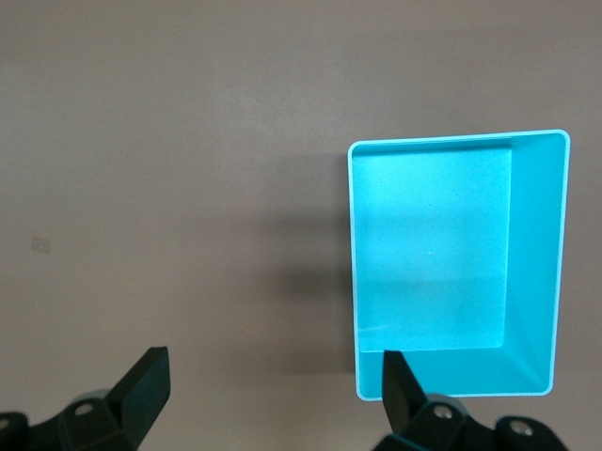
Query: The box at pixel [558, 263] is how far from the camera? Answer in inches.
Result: about 16.5 in
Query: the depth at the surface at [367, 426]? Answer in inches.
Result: about 22.3 in
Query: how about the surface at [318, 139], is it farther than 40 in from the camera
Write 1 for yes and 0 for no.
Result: 0
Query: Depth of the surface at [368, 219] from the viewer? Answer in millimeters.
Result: about 517 mm
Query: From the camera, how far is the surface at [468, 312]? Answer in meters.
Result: about 0.531 m
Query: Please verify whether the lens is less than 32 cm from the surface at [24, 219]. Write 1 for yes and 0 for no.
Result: 0
